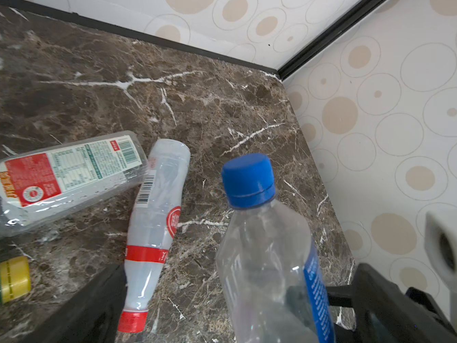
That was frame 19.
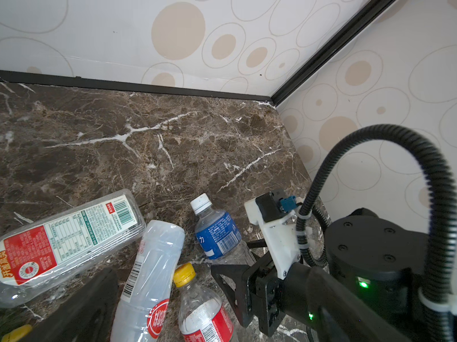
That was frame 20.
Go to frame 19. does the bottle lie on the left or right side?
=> left
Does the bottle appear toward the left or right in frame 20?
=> left
